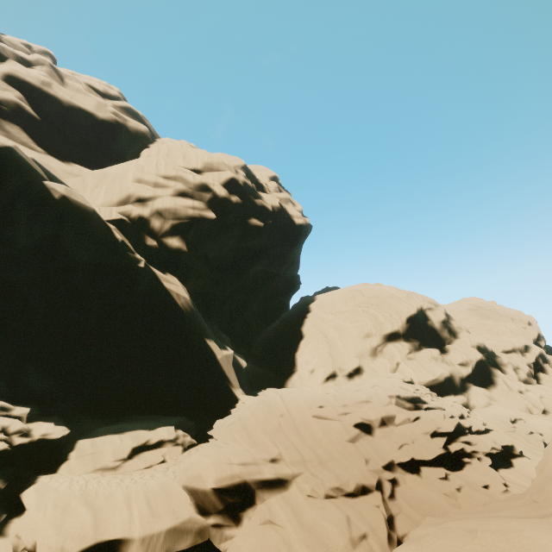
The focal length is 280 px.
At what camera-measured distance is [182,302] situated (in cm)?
1923

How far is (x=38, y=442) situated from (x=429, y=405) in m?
18.3

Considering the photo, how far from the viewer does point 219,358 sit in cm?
1886

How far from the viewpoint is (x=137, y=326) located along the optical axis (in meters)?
17.3

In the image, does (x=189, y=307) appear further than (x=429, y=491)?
Yes

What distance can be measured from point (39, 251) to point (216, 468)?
48.4ft

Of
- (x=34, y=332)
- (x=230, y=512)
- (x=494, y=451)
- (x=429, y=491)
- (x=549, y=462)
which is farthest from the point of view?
(x=34, y=332)

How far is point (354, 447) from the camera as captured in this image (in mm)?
12570

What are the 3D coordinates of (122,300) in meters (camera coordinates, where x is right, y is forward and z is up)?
(-9.85, 17.66, -1.57)

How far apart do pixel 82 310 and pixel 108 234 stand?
4.98 m

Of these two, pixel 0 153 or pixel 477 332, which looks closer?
pixel 0 153

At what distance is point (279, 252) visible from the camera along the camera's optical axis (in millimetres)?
35594

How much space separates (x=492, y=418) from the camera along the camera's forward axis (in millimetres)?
19438

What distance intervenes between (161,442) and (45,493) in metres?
4.50

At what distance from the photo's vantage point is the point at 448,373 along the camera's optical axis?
22.0m

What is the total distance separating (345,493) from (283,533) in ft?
9.75

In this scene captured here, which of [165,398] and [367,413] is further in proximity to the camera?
[165,398]

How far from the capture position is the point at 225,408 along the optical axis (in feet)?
56.0

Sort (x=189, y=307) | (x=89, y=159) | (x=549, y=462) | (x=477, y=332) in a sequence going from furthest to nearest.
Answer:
(x=477, y=332) → (x=89, y=159) → (x=189, y=307) → (x=549, y=462)

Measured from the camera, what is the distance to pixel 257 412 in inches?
504

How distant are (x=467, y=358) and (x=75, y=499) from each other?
2933 centimetres

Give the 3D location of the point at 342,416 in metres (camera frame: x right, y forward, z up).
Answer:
(3.34, 13.79, -7.00)

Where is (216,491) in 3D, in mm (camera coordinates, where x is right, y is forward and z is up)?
(-1843, 8609, -6713)
